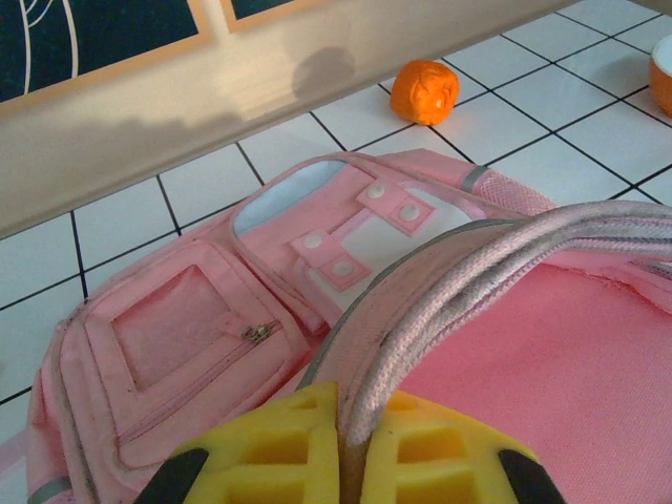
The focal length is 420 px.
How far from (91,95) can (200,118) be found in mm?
114

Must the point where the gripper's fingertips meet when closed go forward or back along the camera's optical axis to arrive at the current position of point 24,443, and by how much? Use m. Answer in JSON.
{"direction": "forward", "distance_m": 0.216}

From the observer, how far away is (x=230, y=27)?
0.45m

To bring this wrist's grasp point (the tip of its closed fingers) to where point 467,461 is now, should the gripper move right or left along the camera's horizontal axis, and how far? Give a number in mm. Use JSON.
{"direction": "right", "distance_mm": 18}

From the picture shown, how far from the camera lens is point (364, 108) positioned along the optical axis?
510 millimetres

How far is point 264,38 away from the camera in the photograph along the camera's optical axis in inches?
18.60

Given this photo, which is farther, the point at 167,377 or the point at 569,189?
the point at 569,189

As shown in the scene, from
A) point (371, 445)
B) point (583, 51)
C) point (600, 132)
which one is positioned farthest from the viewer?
point (583, 51)

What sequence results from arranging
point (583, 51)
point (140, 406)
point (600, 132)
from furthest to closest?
point (583, 51)
point (600, 132)
point (140, 406)

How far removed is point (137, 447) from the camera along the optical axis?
0.855 feet

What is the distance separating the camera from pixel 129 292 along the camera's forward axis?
348 mm

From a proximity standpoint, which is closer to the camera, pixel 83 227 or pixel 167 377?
pixel 167 377

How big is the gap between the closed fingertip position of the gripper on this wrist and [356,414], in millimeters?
25

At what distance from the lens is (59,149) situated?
44.6 centimetres

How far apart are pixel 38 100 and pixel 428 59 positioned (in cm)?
47.9

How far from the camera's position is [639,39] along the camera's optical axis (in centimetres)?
53.4

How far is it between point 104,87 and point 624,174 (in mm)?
530

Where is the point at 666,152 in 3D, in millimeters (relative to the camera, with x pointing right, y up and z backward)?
(332, 101, -411)

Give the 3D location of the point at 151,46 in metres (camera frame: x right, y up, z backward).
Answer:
(-0.188, 0.214, -0.424)

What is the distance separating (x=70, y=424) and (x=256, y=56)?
41.2 centimetres

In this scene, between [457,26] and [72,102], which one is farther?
[457,26]

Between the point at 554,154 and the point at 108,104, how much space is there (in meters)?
0.47

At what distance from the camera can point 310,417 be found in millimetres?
74

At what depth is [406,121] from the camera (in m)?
0.48

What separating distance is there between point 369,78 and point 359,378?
1.843 feet

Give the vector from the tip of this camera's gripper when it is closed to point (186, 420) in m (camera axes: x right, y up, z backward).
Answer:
(-0.099, -0.075, -0.178)

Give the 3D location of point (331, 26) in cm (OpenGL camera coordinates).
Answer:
(-0.3, 27.6, -50.0)
